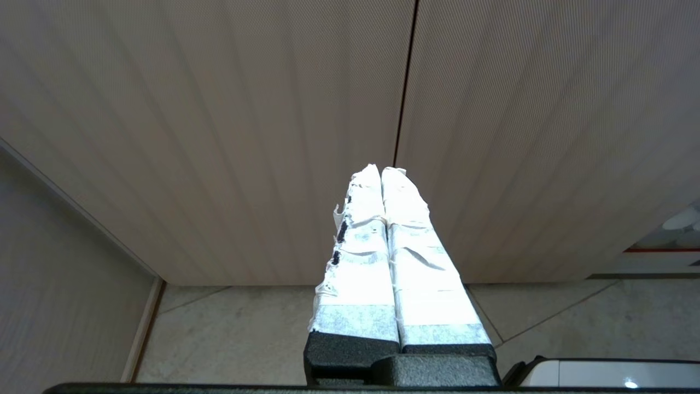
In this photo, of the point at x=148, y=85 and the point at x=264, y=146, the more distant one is the point at x=264, y=146.
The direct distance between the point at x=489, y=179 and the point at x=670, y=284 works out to 66 centimeters.
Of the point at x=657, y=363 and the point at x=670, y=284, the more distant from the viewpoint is the point at x=670, y=284.
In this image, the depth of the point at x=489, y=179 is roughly 43 centimeters.
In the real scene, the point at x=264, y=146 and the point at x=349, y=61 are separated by 14 centimeters, point to point.
